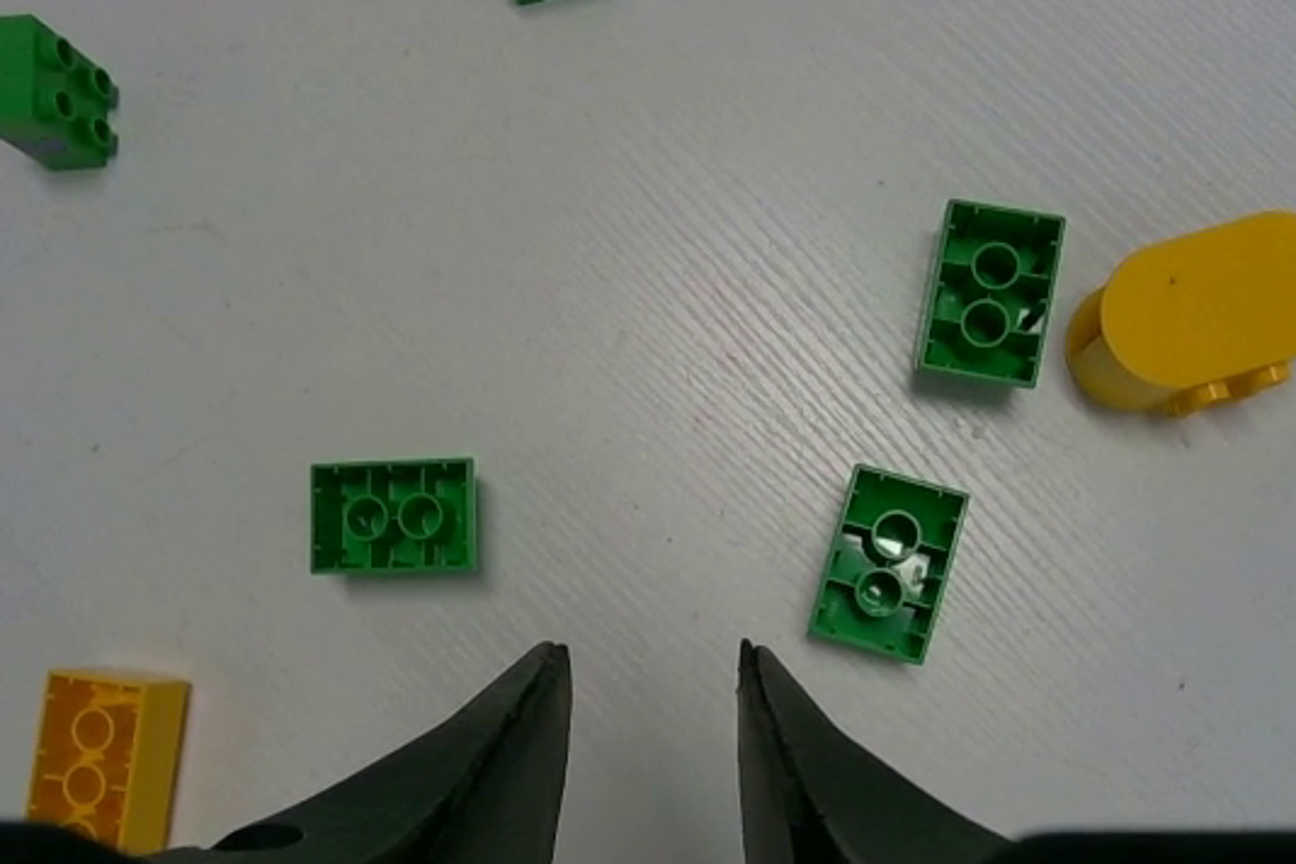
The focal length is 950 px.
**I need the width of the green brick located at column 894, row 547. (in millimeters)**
33 mm

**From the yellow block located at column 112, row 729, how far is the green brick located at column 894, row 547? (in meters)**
0.230 m

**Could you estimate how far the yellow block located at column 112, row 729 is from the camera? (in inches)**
10.8 in

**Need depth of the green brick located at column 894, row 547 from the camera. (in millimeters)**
261 mm

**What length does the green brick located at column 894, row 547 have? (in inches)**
1.9 in

